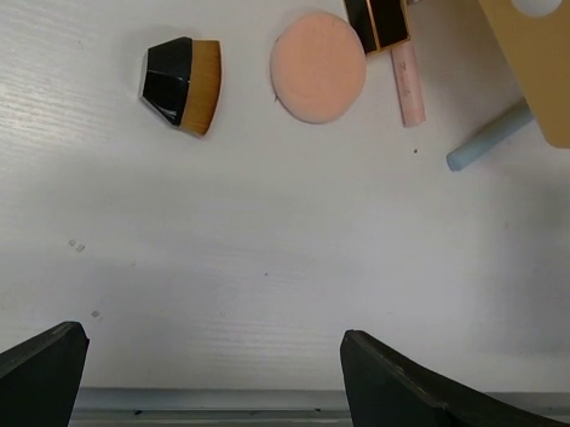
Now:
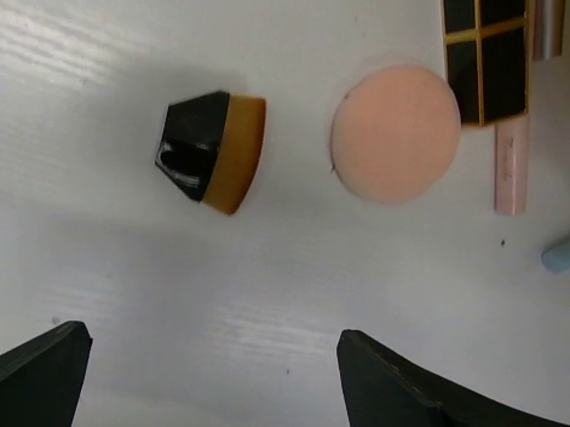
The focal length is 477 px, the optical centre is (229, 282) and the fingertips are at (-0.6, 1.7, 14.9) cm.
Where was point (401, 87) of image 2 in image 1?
[316, 29]
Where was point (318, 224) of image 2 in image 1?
[271, 144]
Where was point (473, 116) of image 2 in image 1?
[372, 45]
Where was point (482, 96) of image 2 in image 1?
[375, 27]
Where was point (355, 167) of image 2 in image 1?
[292, 95]
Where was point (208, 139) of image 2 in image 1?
[181, 73]
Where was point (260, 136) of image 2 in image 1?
[219, 72]
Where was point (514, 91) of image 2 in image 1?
[397, 22]
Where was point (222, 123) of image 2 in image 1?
[189, 63]
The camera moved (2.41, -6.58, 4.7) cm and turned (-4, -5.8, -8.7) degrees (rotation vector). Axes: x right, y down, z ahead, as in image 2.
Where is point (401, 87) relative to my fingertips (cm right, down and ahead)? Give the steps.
Same point in image 1: (316, 29)
Lens distortion: small
Without the rotation = (316, 29) rotated by (4, 5.8, 8.7) degrees = (415, -2)
Disparity in y = -2 - 87 = -89 px
Pixels from centre = -2 - 282 = -284 px
Depth = (focal length × move down - pixels from centre × move ahead) / disparity = (477 × (-6.58) - (-284) × 4.7) / (-89) = (-3138.66 - (-1334.8)) / (-89) = -1803.86 / (-89) = 20.3 cm
Right of the camera = (x - centre x) × depth / focal length = (401 - 229) × 20.3 / 477 = 7.3 cm
Down from the camera = (y - centre y) × depth / focal length = (87 - 282) × 20.3 / 477 = -8.3 cm
From the fingertips = (right, down, depth) - fingertips = (7.3, -8.3, 20.3) - (-0.6, 1.7, 14.9) = (7.9, -10.0, 5.4) cm
Between the fingers? no
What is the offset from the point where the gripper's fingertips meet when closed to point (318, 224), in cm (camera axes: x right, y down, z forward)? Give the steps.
Same point in image 1: (271, 144)
Lens distortion: small
Without the rotation = (271, 144) rotated by (4, 5.8, 8.7) degrees = (346, 117)
Disparity in y = 117 - 224 = -107 px
Pixels from centre = 117 - 282 = -165 px
Depth = (focal length × move down - pixels from centre × move ahead) / disparity = (477 × (-6.58) - (-165) × 4.7) / (-107) = (-3138.66 - (-775.5)) / (-107) = -2363.16 / (-107) = 22.1 cm
Right of the camera = (x - centre x) × depth / focal length = (318 - 229) × 22.1 / 477 = 4.1 cm
Down from the camera = (y - centre y) × depth / focal length = (224 - 282) × 22.1 / 477 = -2.7 cm
From the fingertips = (right, down, depth) - fingertips = (4.1, -2.7, 22.1) - (-0.6, 1.7, 14.9) = (4.7, -4.4, 7.2) cm
Between the fingers? no
